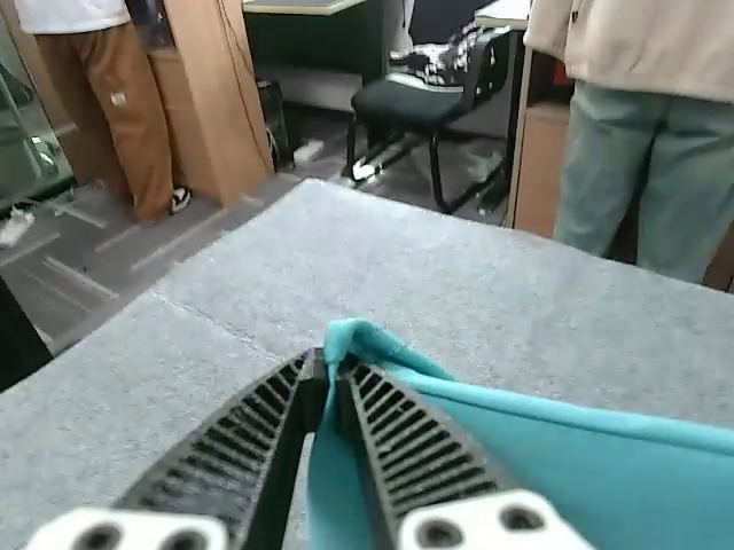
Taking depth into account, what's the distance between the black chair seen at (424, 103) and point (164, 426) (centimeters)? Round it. approximately 158 cm
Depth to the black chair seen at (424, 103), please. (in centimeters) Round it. approximately 179 cm
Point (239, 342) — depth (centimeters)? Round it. approximately 50 cm
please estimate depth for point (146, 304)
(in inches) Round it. approximately 22 in
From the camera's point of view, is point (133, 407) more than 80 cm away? no
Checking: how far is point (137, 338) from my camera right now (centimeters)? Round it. approximately 52 cm
